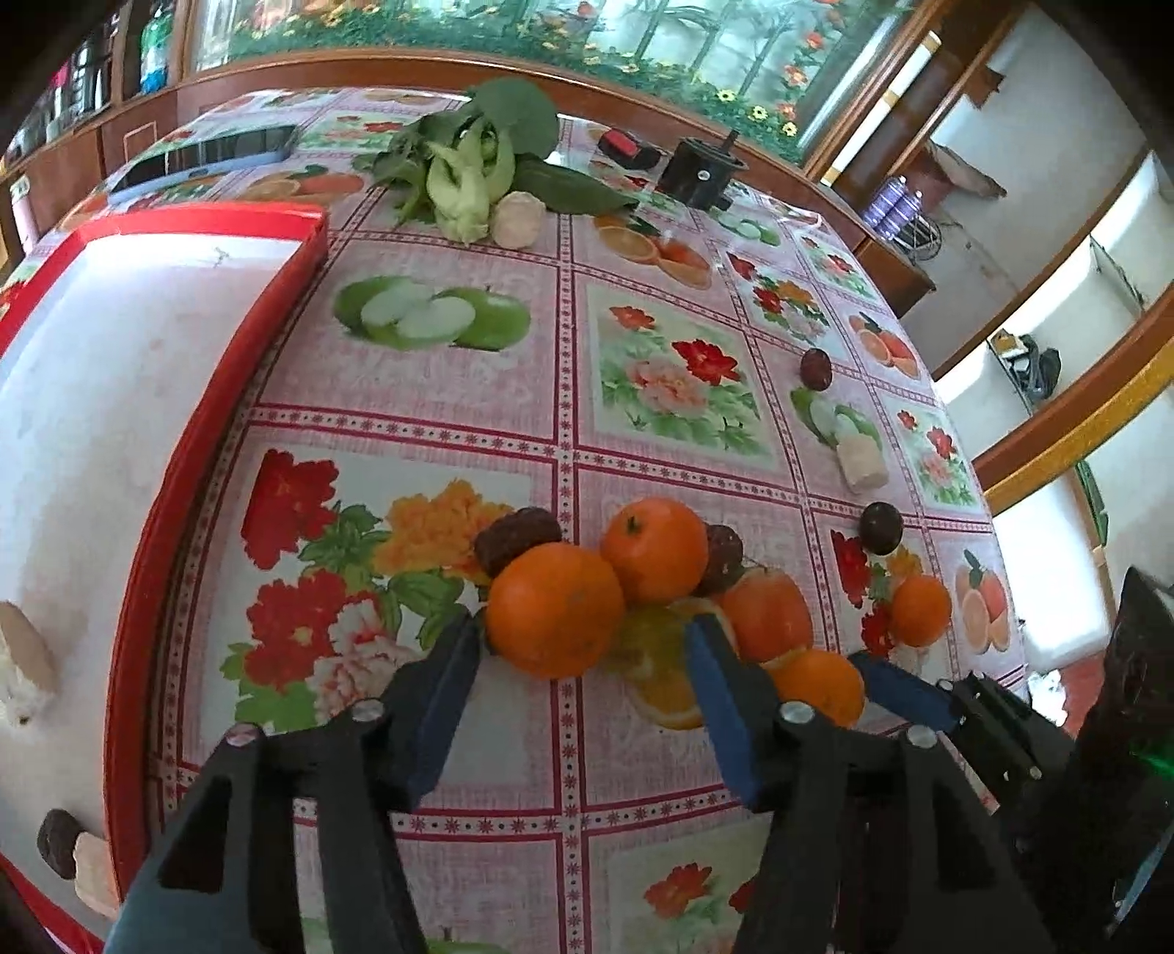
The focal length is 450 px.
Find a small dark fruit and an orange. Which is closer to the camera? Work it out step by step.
Small dark fruit: at (882, 528), depth ≈ 19.3 cm
Orange: at (556, 604), depth ≈ 10.5 cm
Depths: 10.5 < 19.3
Closer: orange
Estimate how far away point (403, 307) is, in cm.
16.8
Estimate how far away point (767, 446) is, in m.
0.21
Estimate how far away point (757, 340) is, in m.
0.25
